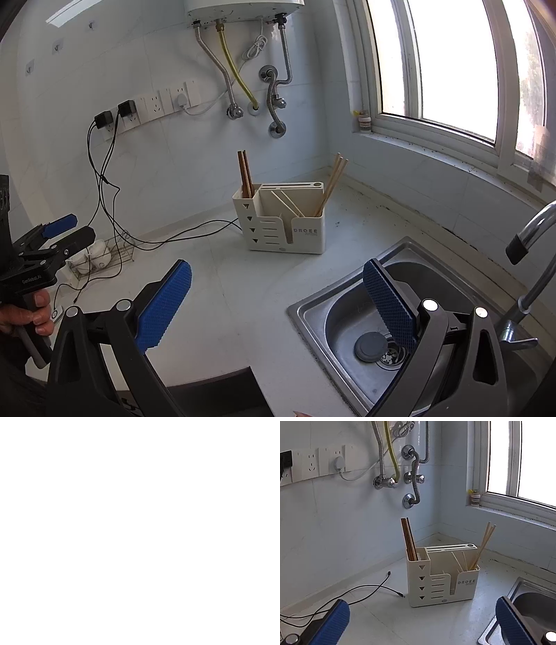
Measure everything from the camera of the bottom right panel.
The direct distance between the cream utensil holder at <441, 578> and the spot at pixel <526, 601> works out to 0.378 m.
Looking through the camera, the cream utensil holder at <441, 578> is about 0.496 m away.
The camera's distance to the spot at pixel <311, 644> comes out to 0.060 m.
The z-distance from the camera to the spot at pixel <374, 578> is 0.673 m.
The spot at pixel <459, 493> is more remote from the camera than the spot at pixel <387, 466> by 0.197 m.
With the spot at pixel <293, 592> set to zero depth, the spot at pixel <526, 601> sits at 0.093 m.
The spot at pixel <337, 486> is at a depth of 0.516 m.
